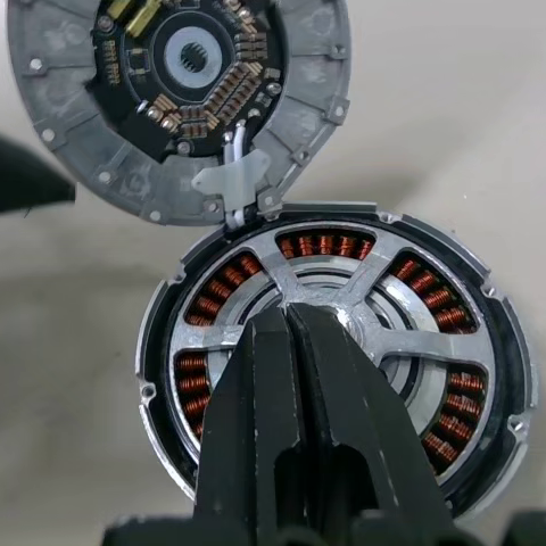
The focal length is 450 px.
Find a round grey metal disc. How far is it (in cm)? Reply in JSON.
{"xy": [50, 42], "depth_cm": 10.2}
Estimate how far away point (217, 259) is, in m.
0.122
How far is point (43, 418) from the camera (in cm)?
13.7
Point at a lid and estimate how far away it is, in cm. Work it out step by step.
Location: (187, 108)
Opposite edges: (30, 113), (346, 113)
Size in pixels = 346 - 30 = 316 px
True size: about 8.6 cm
Distance from the camera = focal length * true size / size in pixels = 450 * 8.6 / 316 = 12.2 cm
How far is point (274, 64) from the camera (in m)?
0.120
